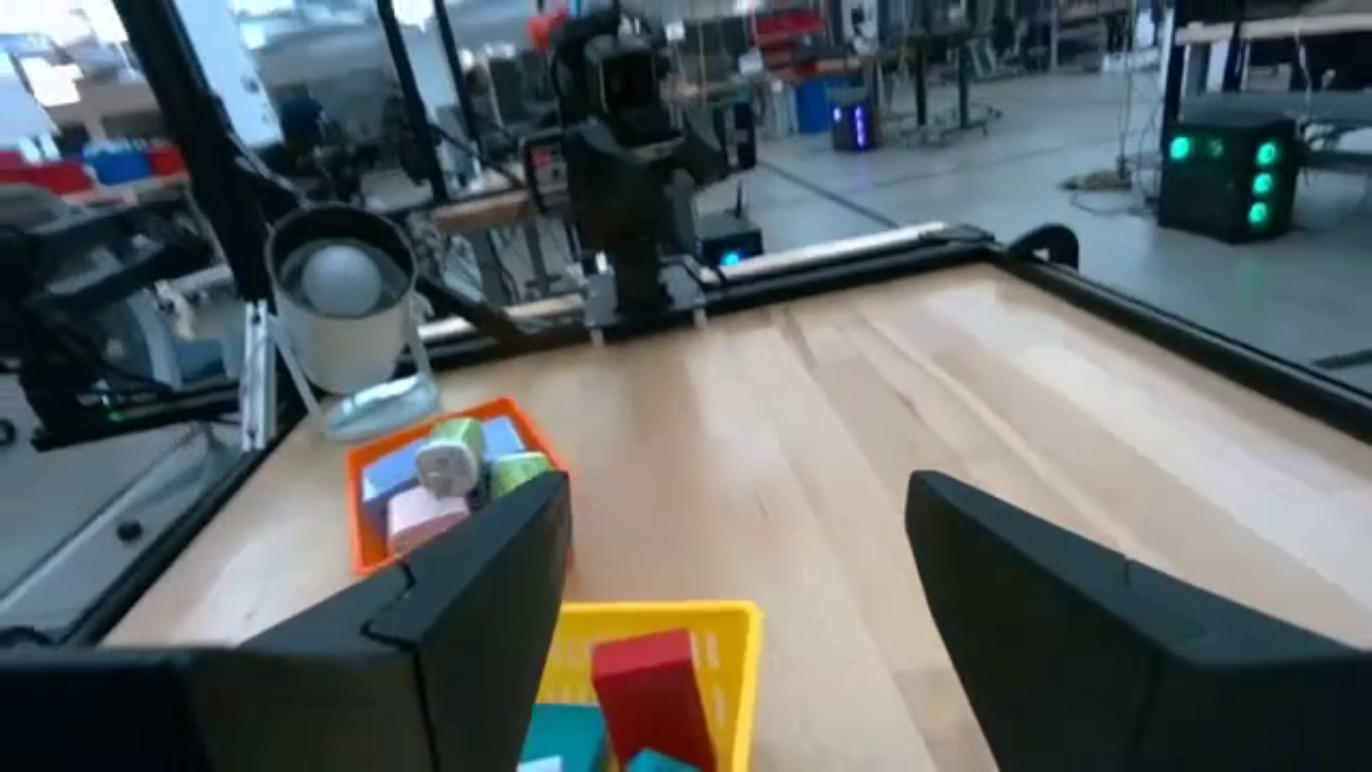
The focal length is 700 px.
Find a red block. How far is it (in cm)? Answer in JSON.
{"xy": [646, 685], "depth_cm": 22.5}
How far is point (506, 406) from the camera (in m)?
0.472
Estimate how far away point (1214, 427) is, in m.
0.398
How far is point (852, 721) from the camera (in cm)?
26.9
